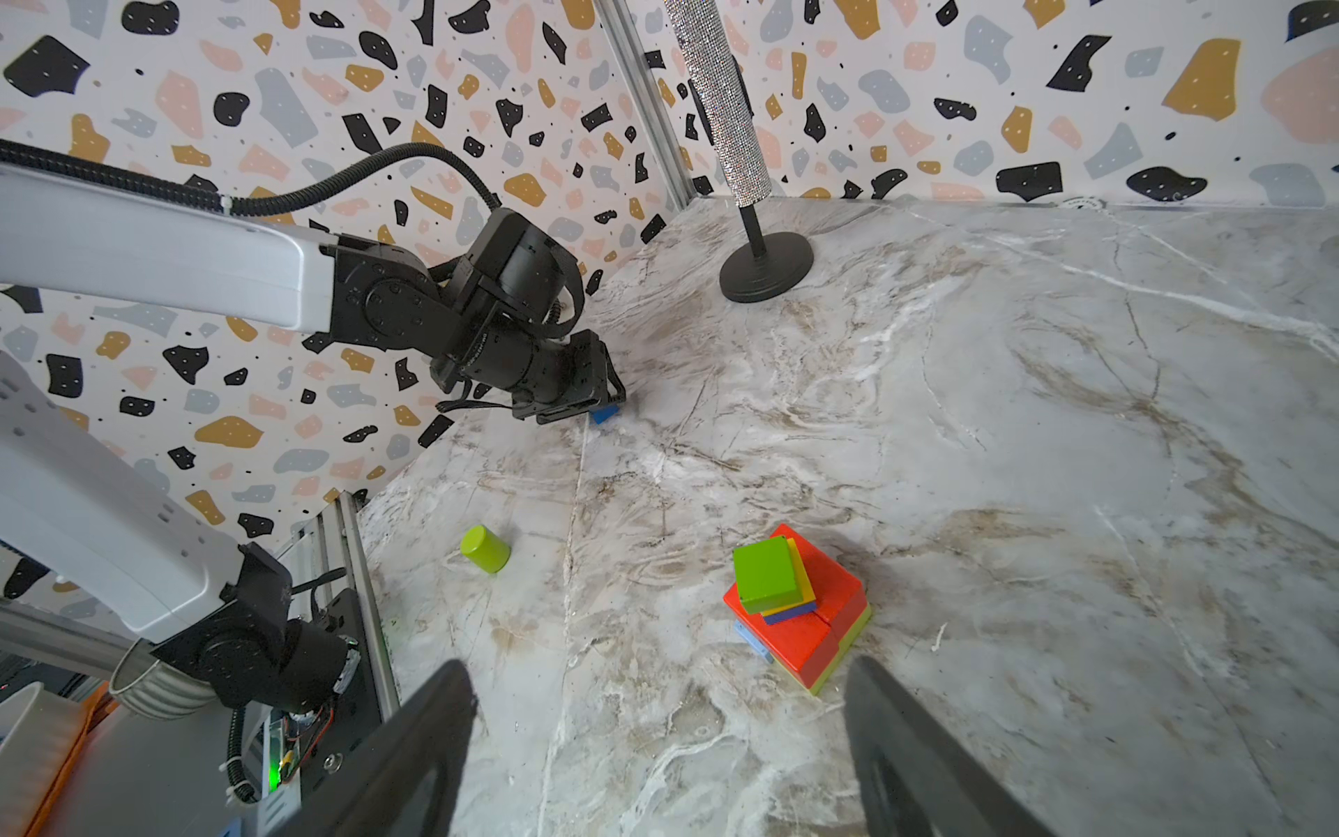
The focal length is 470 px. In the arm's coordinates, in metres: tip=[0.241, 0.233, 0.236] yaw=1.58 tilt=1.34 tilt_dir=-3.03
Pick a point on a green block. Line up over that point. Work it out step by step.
Green block: pixel (764, 570)
Going straight down, the gripper lands: below the picture
Offset right in the picture ≈ 0.005 m
Offset up in the picture ≈ 0.094 m
Picture right, in the arm's axes = (cos(yaw), sin(yaw)) = (cos(1.58), sin(1.58)) = (-0.009, 1.000)
Picture up, in the arm's axes = (-sin(yaw), cos(yaw)) = (-1.000, -0.009)
Move = offset right · picture right + offset up · picture up = 0.005 · (-0.009, 1.000) + 0.094 · (-1.000, -0.009) = (-0.094, 0.004) m
New position = tip + move = (0.241, 0.233) + (-0.094, 0.004) = (0.147, 0.237) m
Distance to move = √((-0.094)² + 0.004²) = 0.094 m
Lined up to begin with (within 0.02 m)? 0.094 ≥ 0.02, so no
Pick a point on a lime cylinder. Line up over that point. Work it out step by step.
Lime cylinder: pixel (485, 550)
Going straight down, the gripper lands: below the picture
Offset right in the picture ≈ -0.258 m
Offset up in the picture ≈ 0.217 m
Picture right, in the arm's axes = (cos(yaw), sin(yaw)) = (cos(1.58), sin(1.58)) = (-0.009, 1.000)
Picture up, in the arm's axes = (-sin(yaw), cos(yaw)) = (-1.000, -0.009)
Move = offset right · picture right + offset up · picture up = -0.258 · (-0.009, 1.000) + 0.217 · (-1.000, -0.009) = (-0.215, -0.260) m
New position = tip + move = (0.241, 0.233) + (-0.215, -0.260) = (0.026, -0.027) m
Distance to move = √((-0.215)² + (-0.260)²) = 0.337 m
Lined up to begin with (within 0.02 m)? 0.337 ≥ 0.02, so no
